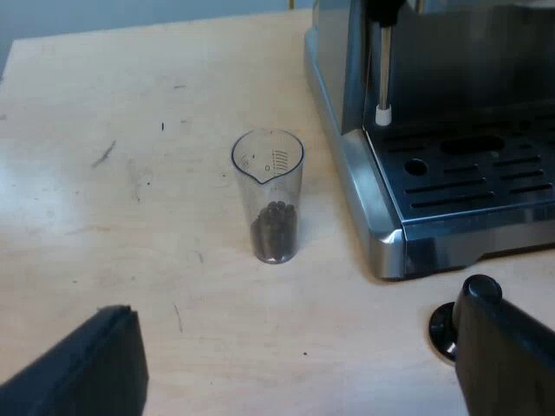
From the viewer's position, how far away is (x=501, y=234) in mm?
406

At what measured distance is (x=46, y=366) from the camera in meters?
0.088

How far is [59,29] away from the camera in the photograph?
1.146 m

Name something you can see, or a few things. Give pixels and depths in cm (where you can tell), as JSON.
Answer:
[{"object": "clear measuring glass", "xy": [267, 195]}, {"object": "espresso machine", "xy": [381, 217], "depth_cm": 40.5}, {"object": "steam wand", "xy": [381, 78], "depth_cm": 40.4}, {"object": "tamper", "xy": [444, 328], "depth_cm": 38.9}]

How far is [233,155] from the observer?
37.3 cm

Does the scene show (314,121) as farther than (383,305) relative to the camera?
Yes

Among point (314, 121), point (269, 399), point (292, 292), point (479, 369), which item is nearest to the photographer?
point (479, 369)

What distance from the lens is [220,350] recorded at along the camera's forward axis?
398mm

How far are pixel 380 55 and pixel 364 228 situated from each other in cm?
13.3

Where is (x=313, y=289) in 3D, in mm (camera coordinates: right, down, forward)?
(24, 55, 429)

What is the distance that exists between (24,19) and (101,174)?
0.805 m

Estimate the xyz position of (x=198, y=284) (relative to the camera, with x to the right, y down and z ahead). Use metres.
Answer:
(-0.071, 0.053, 0.434)

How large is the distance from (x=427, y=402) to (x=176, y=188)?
11.38 inches

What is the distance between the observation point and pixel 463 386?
117 mm

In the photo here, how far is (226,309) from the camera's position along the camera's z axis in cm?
41.9

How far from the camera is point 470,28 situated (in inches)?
16.16

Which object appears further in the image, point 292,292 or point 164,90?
point 164,90

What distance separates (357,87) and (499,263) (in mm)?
187
